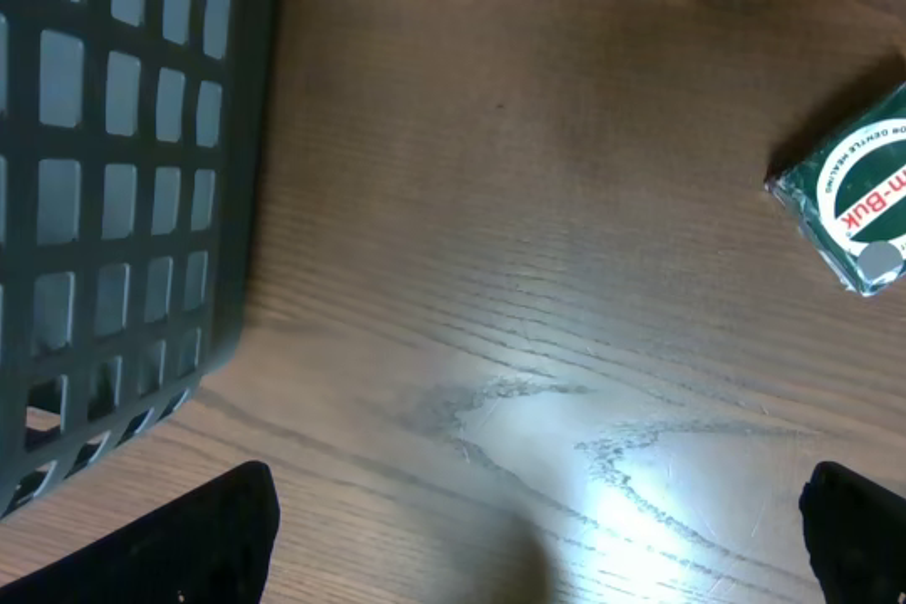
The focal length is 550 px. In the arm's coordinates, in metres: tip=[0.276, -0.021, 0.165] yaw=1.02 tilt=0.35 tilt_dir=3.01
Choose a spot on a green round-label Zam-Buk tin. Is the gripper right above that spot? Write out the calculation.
Green round-label Zam-Buk tin: pixel (893, 187)
Where the gripper would land: (585, 322)
Offset right in the image ≈ 0.122 m
Offset up in the image ≈ 0.063 m
Image right, in the arm's axes = (cos(yaw), sin(yaw)) = (cos(1.02), sin(1.02)) = (0.523, 0.852)
Image up, in the arm's axes = (-sin(yaw), cos(yaw)) = (-0.852, 0.523)
Move = offset right * image right + offset up * image up = 0.122 * (0.523, 0.852) + 0.063 * (-0.852, 0.523) = (0.010, 0.137) m
Goal = tip + move = (0.276, -0.021) + (0.010, 0.137) = (0.286, 0.116) m
Length of the move = sqrt(0.010^2 + 0.137^2) = 0.137 m
Lined up (within 0.02 m)? 0.137 >= 0.02, so no
